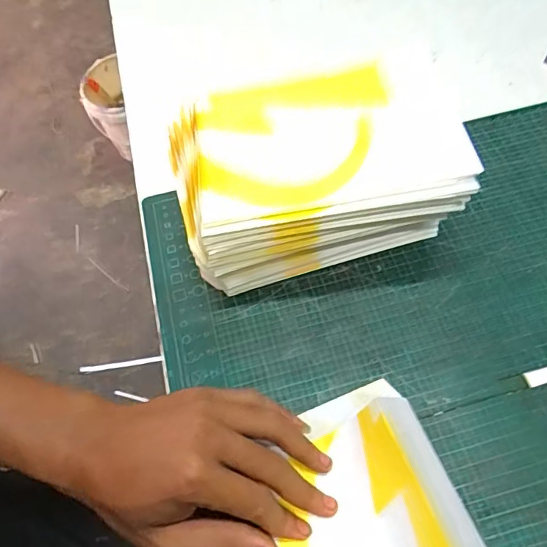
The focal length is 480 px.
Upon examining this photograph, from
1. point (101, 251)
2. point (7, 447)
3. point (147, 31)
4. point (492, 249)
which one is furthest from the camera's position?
point (101, 251)

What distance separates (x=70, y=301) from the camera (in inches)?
47.45

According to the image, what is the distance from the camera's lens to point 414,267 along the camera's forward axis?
381 mm

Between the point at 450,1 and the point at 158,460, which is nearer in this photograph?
the point at 158,460

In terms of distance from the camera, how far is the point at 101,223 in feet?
4.265

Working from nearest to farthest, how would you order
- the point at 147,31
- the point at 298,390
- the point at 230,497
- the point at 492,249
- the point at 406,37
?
the point at 230,497 → the point at 298,390 → the point at 492,249 → the point at 406,37 → the point at 147,31

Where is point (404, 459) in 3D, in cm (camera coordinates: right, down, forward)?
(7.5, 10.6, 27.2)

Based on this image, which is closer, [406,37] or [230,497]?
[230,497]

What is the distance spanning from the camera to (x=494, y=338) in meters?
0.348

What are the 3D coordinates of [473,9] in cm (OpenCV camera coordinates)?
(22.2, -29.3, 53.1)

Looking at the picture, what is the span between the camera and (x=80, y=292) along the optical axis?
1.211 meters

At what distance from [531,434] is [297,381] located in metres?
0.157

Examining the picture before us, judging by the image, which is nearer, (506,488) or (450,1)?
(506,488)

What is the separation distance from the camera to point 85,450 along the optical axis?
0.279 meters

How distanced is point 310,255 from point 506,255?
158mm

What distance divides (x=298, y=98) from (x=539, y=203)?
226 millimetres

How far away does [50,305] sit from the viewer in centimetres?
121.2

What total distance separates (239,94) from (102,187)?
42.93 inches

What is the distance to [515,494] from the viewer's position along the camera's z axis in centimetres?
29.5

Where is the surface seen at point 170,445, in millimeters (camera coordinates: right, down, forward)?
(-58, 97, 268)

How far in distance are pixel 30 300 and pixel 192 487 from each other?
114.5 centimetres

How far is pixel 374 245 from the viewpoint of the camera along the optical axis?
38.2 centimetres

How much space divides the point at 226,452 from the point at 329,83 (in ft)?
0.850
